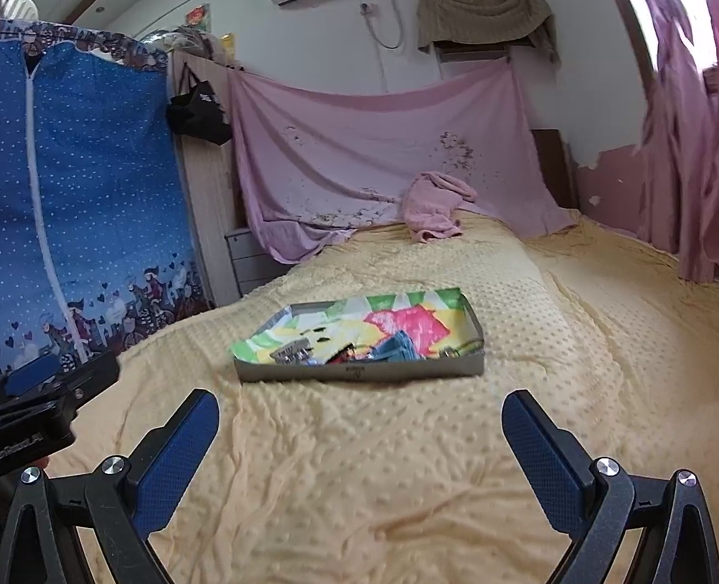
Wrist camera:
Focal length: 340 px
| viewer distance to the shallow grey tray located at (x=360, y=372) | 0.422 m |
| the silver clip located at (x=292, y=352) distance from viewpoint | 0.473 m |
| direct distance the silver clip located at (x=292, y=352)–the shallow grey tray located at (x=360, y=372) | 0.110 m |
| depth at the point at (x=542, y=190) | 1.585 m |
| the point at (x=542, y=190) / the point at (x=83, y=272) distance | 2.064 m |
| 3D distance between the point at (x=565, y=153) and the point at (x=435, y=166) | 0.799 m |
